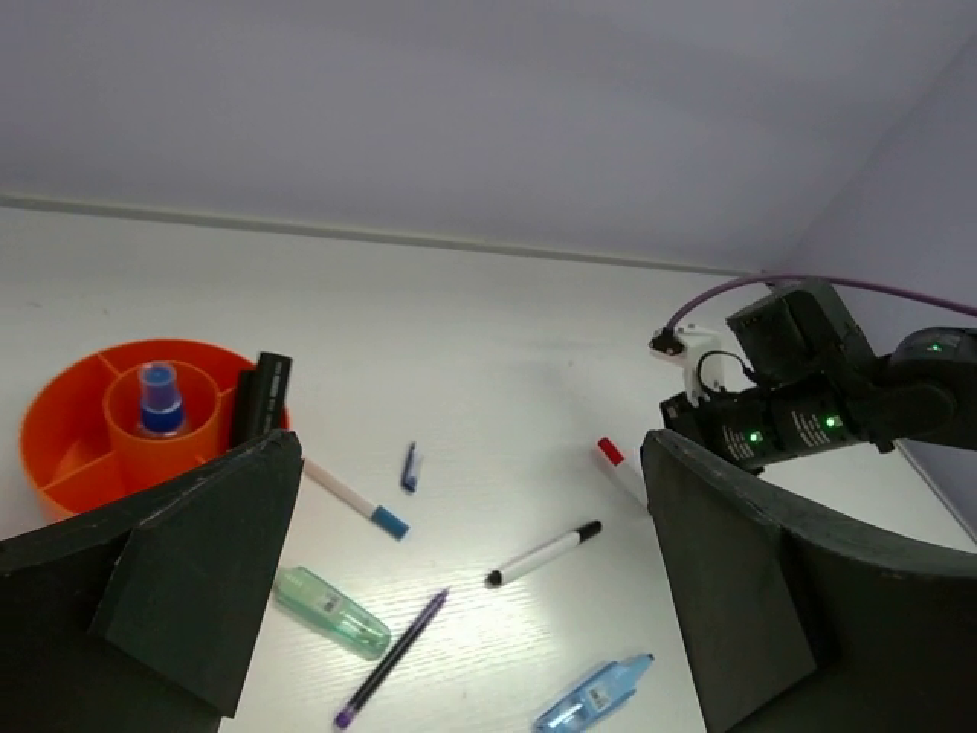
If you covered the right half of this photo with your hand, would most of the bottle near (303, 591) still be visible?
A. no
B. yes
B. yes
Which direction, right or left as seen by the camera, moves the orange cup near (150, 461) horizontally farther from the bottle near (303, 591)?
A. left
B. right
A. left
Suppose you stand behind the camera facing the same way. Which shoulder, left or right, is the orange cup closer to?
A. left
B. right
A. left
